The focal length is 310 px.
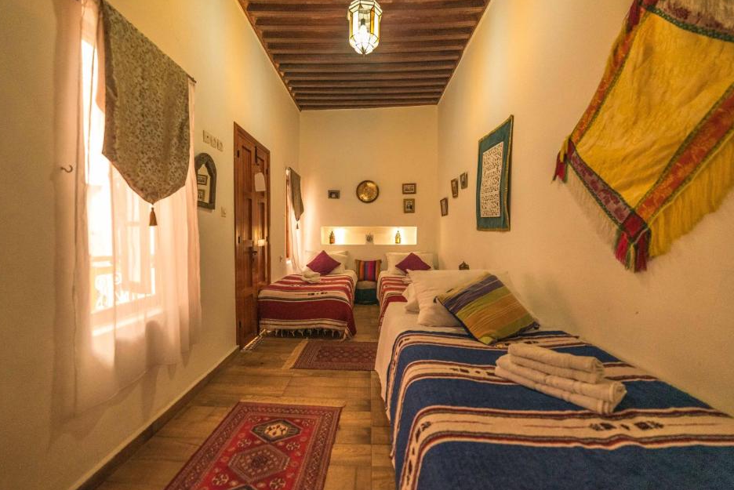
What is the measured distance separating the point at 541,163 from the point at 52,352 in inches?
111

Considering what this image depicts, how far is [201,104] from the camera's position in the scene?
2434mm

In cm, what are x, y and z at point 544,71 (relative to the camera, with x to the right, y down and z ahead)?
(120, -117, 214)

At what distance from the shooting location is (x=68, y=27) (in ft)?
4.27

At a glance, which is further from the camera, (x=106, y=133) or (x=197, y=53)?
(x=197, y=53)

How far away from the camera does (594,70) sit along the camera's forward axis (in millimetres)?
1676

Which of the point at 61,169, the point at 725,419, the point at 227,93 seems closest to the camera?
the point at 725,419

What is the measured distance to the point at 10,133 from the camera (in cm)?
109

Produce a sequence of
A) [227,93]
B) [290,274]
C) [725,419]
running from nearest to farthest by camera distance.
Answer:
[725,419] < [227,93] < [290,274]

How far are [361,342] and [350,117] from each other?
4.20 metres

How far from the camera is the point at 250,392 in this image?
231cm

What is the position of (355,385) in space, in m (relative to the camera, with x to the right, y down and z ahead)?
(-0.09, 1.11, 2.43)

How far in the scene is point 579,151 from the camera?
175 centimetres

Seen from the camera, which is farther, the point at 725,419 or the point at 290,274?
the point at 290,274

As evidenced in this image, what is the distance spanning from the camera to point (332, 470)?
155cm

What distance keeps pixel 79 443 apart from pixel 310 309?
2.29 m

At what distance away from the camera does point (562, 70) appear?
6.37 feet

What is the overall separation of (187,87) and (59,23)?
82 centimetres

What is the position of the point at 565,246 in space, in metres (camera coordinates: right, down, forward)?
(1.19, 0.01, 1.90)

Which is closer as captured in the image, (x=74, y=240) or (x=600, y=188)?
(x=74, y=240)

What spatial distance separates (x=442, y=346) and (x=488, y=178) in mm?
1998

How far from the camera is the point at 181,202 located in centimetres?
202

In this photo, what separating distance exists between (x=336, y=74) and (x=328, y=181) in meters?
1.84
